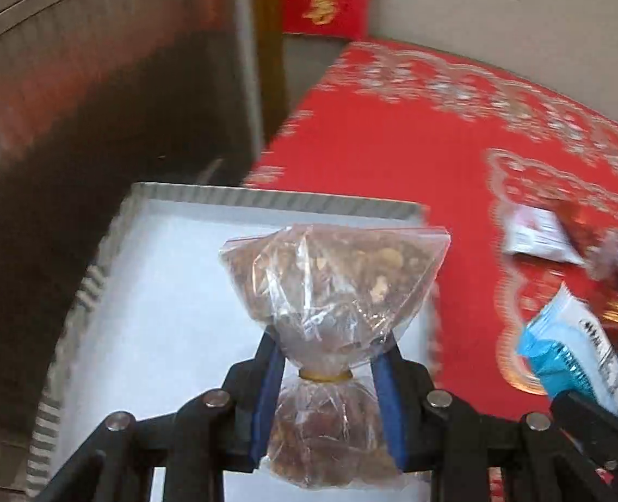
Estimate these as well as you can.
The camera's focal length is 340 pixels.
[INFO] the white tray near (156, 309) vs the red patterned tablecloth near (412, 135) nearer camera: The white tray
[INFO] real distance the surface at (376, 317) to the white tray near (156, 309): 17.2 cm
[INFO] estimated depth of the surface at (376, 317): 9.8 cm
[INFO] proximity winner the surface at (359, 460) vs the surface at (88, 445): The surface at (88, 445)
